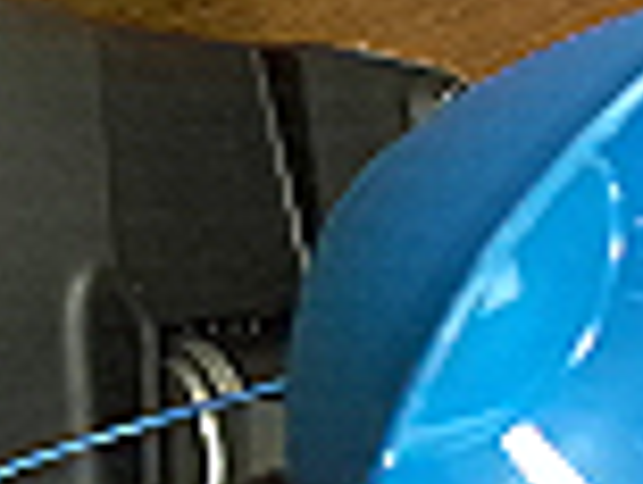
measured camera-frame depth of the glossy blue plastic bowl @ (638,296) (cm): 21.4
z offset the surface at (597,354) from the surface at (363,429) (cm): 3.6
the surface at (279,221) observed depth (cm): 63.9
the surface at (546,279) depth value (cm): 20.8
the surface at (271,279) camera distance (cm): 61.3
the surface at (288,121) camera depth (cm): 65.8
